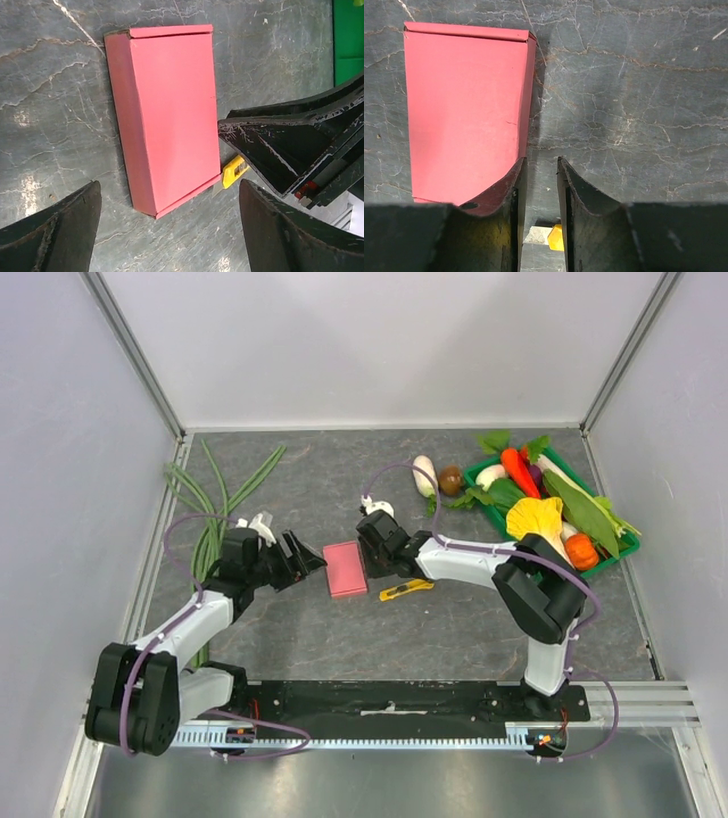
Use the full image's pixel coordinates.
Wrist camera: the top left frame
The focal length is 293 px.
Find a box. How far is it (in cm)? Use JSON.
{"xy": [165, 113], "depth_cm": 19.9}
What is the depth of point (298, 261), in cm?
8.0
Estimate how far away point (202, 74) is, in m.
0.220
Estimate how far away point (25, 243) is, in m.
0.075
